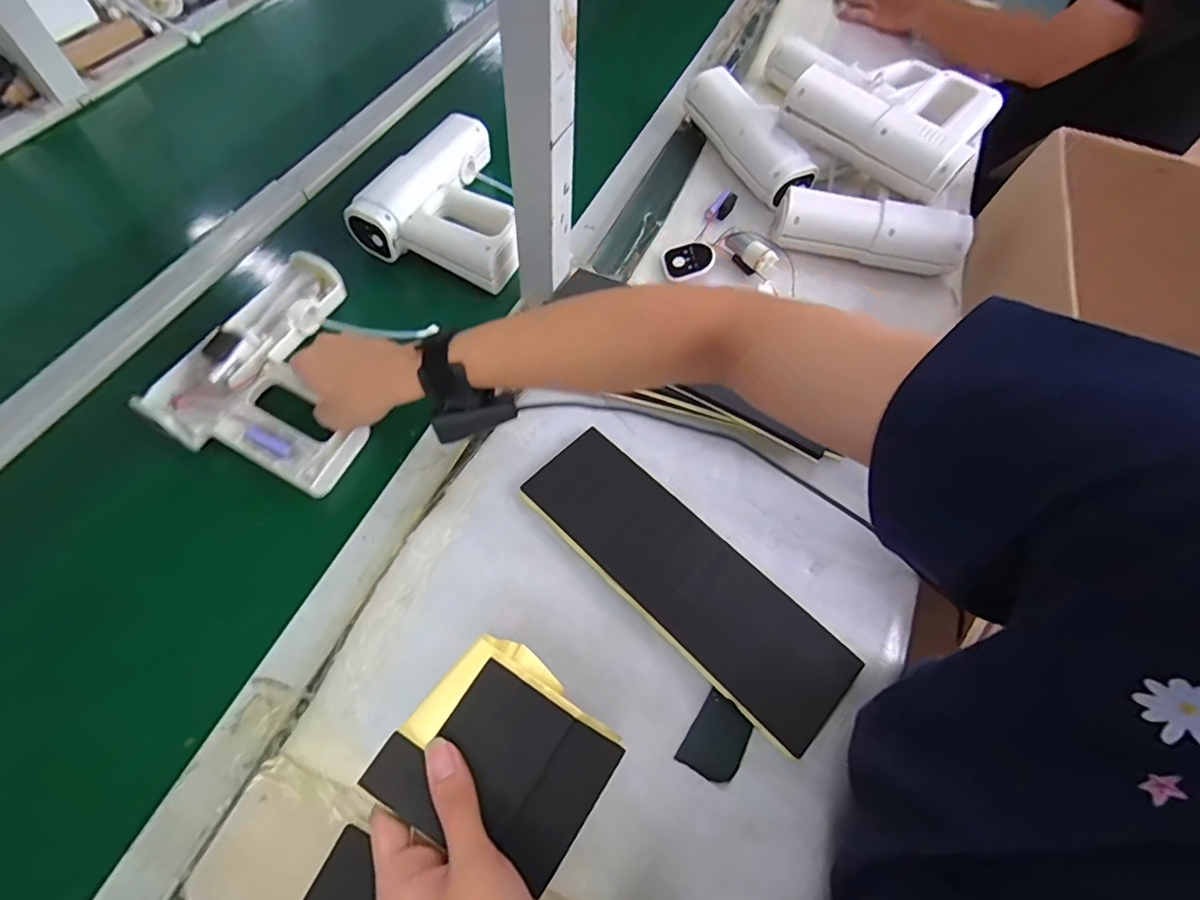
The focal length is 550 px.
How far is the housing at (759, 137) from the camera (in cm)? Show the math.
Endpoints: (708, 69), (807, 187)
Physical size ≈ 19.7 cm
Apparent size = √((807 - 708)² + (187 - 69)²) = 154 px
Depth = focal length × physical size / apparent size = 550 × 19.7 / 154 = 70.4 cm
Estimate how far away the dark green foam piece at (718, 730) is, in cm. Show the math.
Endpoints: (736, 705), (698, 774)
Physical size ≈ 5.8 cm
Apparent size = √((736 - 698)² + (774 - 705)²) = 79 px
Depth = focal length × physical size / apparent size = 550 × 5.8 / 79 = 40.4 cm
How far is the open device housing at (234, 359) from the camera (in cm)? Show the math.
Endpoints: (158, 427), (335, 268)
Physical size ≈ 22.1 cm
Apparent size = √((335 - 158)² + (427 - 268)²) = 238 px
Depth = focal length × physical size / apparent size = 550 × 22.1 / 238 = 51.1 cm
